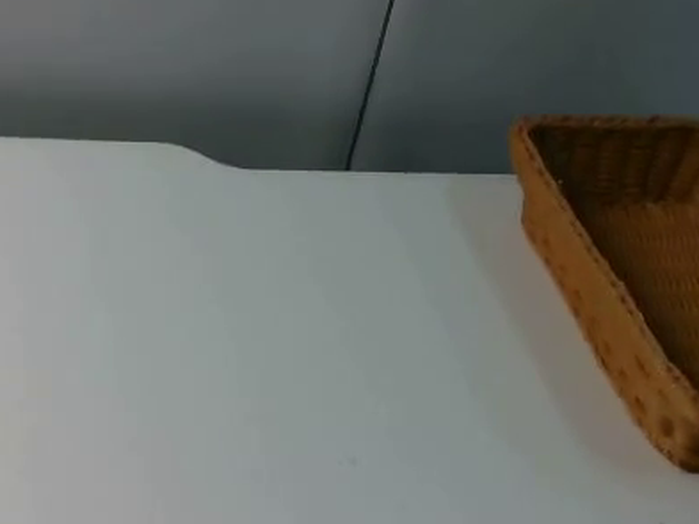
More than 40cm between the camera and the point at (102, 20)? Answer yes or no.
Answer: Yes.
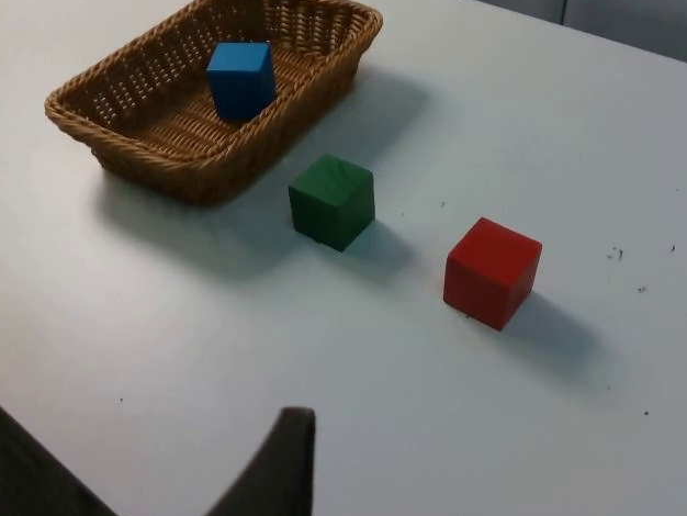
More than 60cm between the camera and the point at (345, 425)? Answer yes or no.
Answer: No.
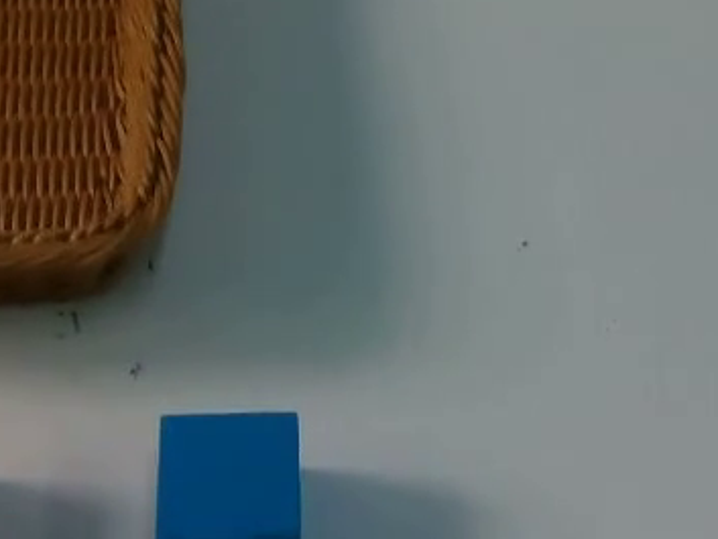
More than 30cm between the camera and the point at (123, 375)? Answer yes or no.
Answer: Yes.
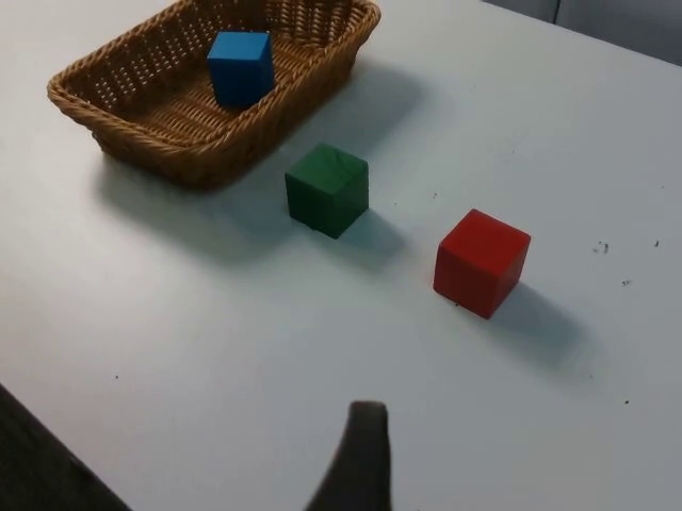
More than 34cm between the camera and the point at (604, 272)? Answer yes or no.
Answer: Yes.
